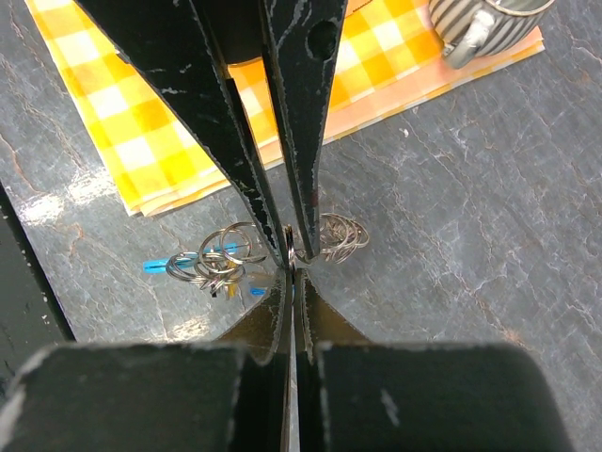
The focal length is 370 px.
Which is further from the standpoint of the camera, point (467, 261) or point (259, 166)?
point (467, 261)

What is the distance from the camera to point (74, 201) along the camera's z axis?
1.029 ft

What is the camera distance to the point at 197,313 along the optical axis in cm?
32.6

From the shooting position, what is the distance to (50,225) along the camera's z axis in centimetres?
31.0

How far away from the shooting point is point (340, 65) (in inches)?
13.61

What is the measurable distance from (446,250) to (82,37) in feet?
1.253

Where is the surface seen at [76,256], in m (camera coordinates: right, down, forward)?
(-0.191, 0.026, 0.313)

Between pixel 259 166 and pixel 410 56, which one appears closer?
pixel 259 166

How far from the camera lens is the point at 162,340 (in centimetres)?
32.1

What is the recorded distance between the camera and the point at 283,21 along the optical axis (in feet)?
0.252

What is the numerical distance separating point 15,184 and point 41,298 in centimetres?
10.0

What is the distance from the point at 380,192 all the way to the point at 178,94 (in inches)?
11.34

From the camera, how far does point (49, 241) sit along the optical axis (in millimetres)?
310

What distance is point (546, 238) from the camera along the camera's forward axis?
377 mm

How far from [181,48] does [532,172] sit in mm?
402

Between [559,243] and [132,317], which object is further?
[559,243]

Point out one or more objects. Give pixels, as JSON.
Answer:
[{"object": "keyring", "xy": [292, 247]}, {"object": "cyan tag", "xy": [160, 266]}]

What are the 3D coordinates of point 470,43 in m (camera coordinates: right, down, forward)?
(0.139, -0.149, 0.296)
